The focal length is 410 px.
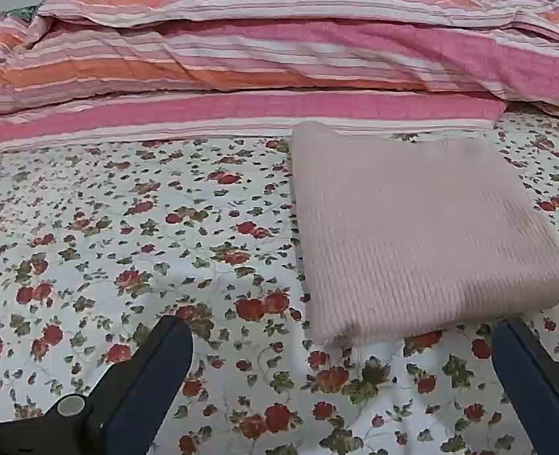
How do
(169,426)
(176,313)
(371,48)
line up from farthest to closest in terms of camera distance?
1. (371,48)
2. (176,313)
3. (169,426)

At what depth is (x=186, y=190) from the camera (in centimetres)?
44.9

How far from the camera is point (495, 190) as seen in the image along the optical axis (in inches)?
13.11

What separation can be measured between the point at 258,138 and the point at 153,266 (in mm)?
257

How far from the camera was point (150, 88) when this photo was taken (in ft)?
2.006

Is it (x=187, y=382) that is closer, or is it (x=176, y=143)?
(x=187, y=382)

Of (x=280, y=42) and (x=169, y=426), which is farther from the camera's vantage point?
(x=280, y=42)

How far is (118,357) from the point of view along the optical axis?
290 millimetres

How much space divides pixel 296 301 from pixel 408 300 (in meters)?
0.090

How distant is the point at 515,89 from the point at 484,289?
1.413 ft

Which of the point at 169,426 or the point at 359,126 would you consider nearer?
the point at 169,426

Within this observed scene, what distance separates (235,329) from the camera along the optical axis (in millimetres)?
299

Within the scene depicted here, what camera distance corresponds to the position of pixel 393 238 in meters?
0.307

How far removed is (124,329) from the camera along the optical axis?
0.307 m

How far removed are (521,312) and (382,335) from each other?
0.348ft

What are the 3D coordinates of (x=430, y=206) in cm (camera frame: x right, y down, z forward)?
(12.7, -1.7, 32.9)

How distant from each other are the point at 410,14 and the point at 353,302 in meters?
0.441

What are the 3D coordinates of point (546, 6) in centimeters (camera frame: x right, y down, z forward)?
(45.1, -38.6, 52.0)

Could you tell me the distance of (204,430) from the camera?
0.251m

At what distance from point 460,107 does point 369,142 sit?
9.06 inches

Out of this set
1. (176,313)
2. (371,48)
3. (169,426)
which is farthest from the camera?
(371,48)

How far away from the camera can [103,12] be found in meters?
0.548

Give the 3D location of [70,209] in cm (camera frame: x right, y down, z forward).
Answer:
(-24.6, -1.8, 43.5)
